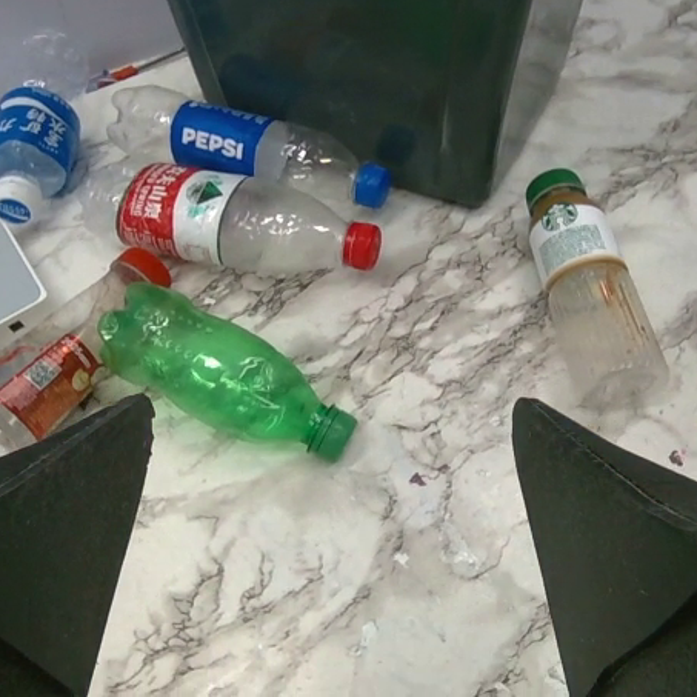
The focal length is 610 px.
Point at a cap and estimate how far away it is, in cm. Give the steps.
Location: (362, 243)
Endpoints: (359, 269), (365, 224)
Apparent size = sqrt((365 - 359)^2 + (269 - 224)^2) = 45 px
Physical size: about 3.1 cm
Distance = focal length * physical size / apparent size = 610 * 3.1 / 45 = 42.0 cm
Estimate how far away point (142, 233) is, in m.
0.425
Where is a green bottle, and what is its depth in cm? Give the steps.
Location: (216, 370)
Endpoints: (108, 312), (346, 442)
Apparent size = sqrt((346 - 108)^2 + (442 - 312)^2) = 271 px
Physical size: about 15.7 cm
Distance = focal length * physical size / apparent size = 610 * 15.7 / 271 = 35.3 cm
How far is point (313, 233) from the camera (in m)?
0.407
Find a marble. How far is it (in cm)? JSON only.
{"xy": [373, 574], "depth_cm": 32.6}
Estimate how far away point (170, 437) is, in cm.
37.6
